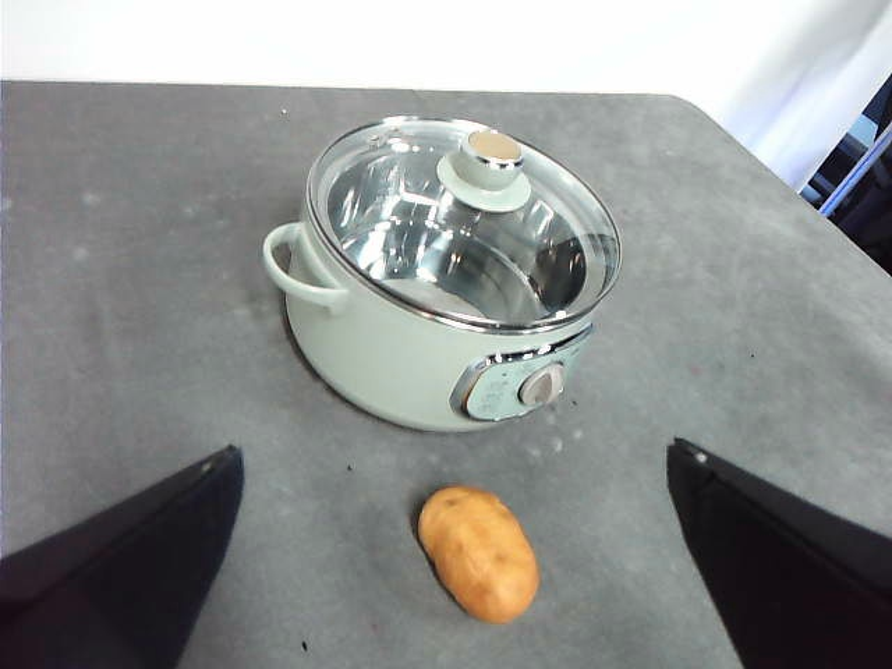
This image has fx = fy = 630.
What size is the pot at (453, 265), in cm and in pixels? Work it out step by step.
True size ≈ 21.8 cm
Edges: (304, 203), (581, 347)
Size in pixels = √((581 − 304)² + (347 − 203)²) = 312 px
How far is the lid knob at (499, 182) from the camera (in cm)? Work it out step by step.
True size ≈ 6.0 cm
Edges: (461, 144), (521, 204)
Size in pixels = √((521 − 461)² + (204 − 144)²) = 85 px
Distance from the camera = focal length × true size ÷ size in pixels = 630 × 6.0 ÷ 85 = 44.5 cm
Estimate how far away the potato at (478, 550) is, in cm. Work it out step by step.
True size ≈ 9.0 cm
Edges: (447, 488), (512, 617)
Size in pixels = √((512 − 447)² + (617 − 488)²) = 144 px
Distance from the camera = focal length × true size ÷ size in pixels = 630 × 9.0 ÷ 144 = 39.4 cm
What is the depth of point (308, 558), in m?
0.414
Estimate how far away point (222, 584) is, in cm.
38.9
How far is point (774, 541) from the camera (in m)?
0.097
